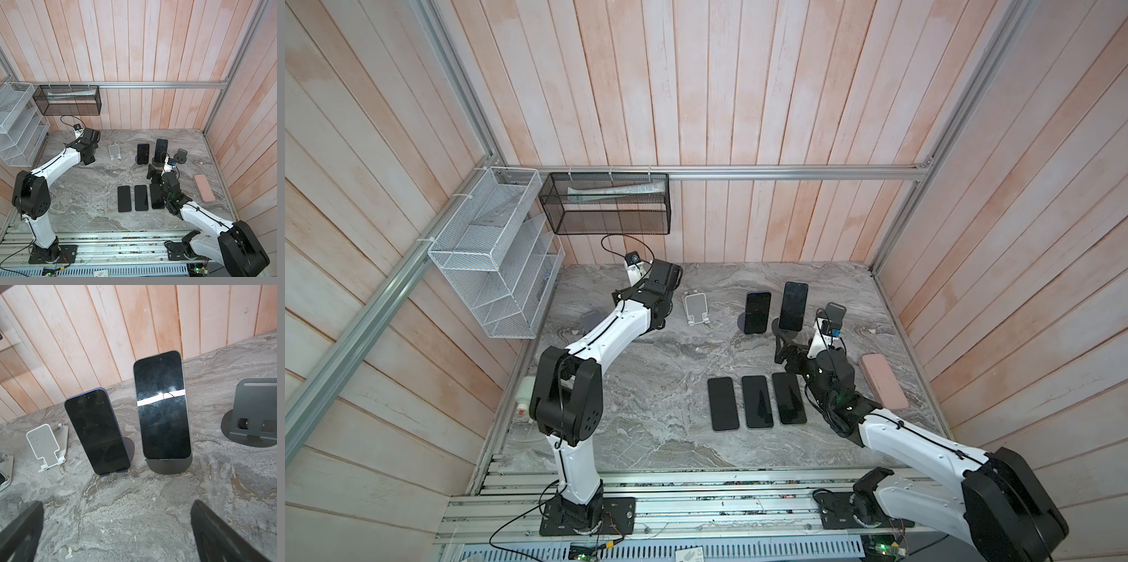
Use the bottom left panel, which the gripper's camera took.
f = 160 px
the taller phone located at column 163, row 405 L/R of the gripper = right
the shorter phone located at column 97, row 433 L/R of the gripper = left
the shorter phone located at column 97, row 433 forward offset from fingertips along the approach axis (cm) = 15.9
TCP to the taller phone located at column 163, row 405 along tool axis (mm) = 151
